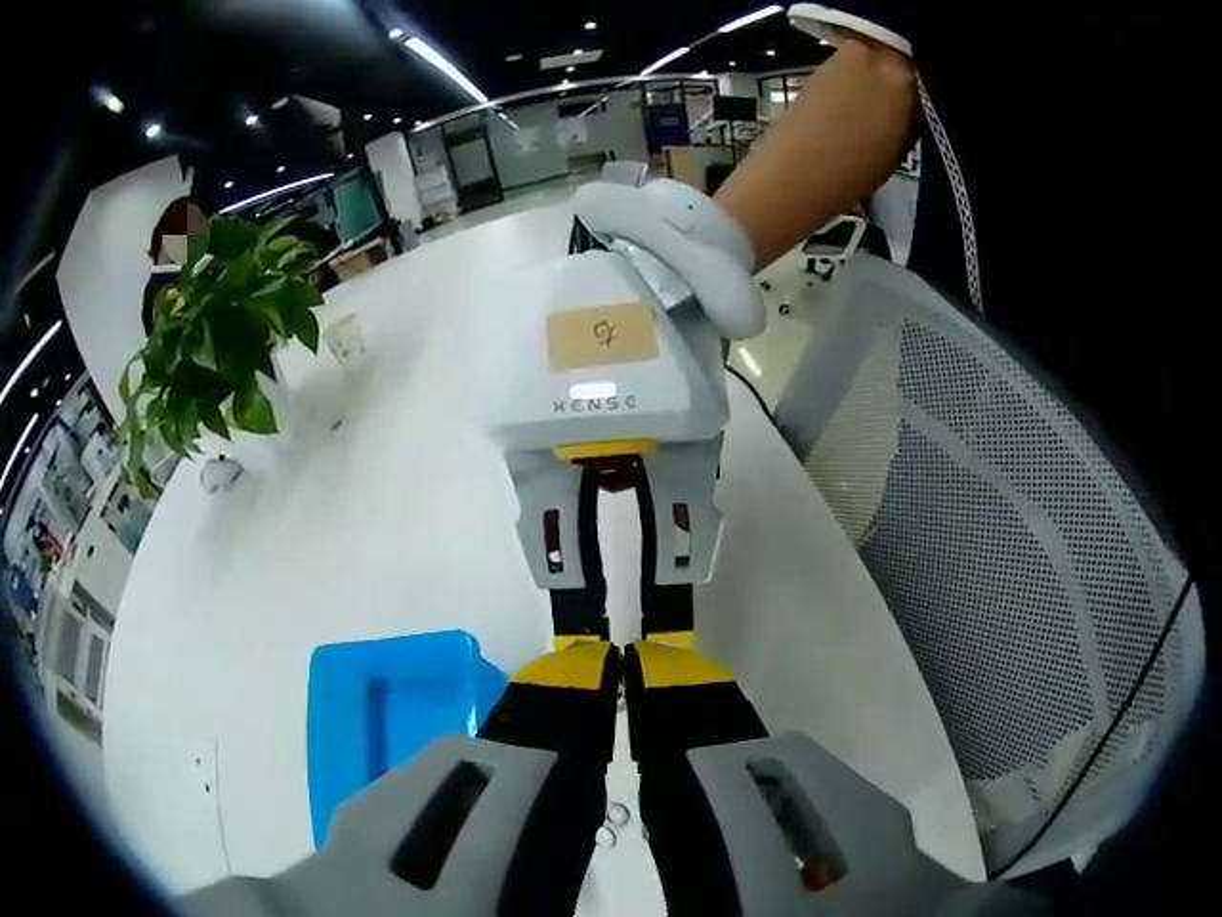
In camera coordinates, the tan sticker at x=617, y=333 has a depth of 9 centimetres.
